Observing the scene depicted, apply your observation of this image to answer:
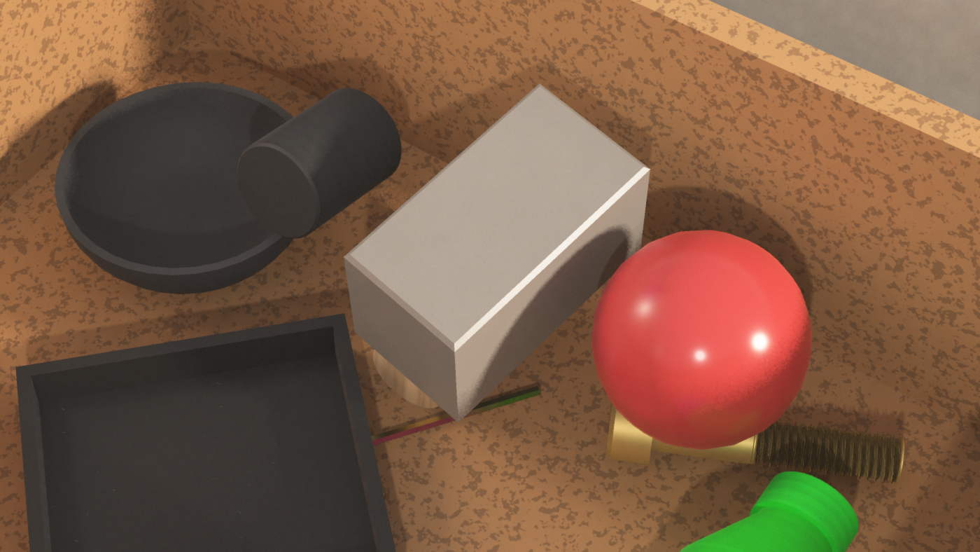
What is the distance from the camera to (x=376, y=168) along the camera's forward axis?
2.108 ft

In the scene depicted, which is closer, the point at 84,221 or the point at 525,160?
the point at 525,160

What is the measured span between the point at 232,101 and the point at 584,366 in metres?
0.16

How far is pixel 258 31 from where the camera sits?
2.377 feet

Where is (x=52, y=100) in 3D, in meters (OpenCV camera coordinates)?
(-0.157, -0.063, 0.694)

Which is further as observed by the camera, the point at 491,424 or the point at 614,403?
the point at 491,424

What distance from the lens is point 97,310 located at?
66.6 cm

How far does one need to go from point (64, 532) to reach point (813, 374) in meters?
0.25

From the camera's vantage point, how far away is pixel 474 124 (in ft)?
2.25

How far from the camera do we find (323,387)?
25.15 inches

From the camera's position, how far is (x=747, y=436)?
0.58 meters

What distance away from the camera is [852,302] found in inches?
24.84

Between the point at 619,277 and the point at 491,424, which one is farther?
the point at 491,424

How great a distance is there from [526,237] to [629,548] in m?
0.11

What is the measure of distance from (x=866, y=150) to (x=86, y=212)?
0.27 metres

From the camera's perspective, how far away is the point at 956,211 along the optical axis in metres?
0.58

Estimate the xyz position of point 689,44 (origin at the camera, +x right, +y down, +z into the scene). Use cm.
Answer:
(6.1, -7.1, 59.4)

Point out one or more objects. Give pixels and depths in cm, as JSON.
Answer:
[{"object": "cylinder", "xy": [318, 162], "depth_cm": 62.1}, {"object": "block", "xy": [497, 251], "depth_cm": 57.8}]
